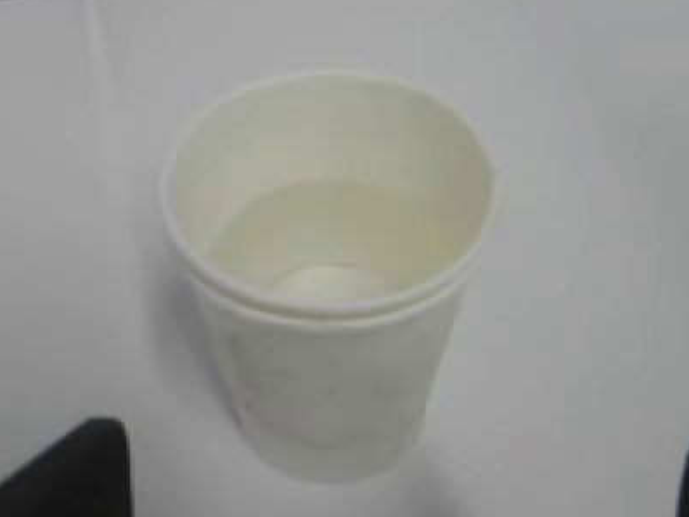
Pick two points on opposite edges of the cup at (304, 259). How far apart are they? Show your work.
Actual size: about 9.3 cm
Edge pixels: (245, 432), (368, 76)
Size in the image = sqrt((368 - 245)^2 + (432 - 76)^2) = 377 px
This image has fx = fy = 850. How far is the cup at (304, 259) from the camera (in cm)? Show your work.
Depth = focal length * actual size / size in the image = 850 * 9.3 / 377 = 21.0 cm
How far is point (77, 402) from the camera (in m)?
0.230
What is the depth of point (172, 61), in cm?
34.6
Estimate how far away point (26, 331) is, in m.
0.246
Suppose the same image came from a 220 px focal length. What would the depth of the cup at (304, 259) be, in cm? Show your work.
Depth = focal length * actual size / size in the image = 220 * 9.3 / 377 = 5.4 cm
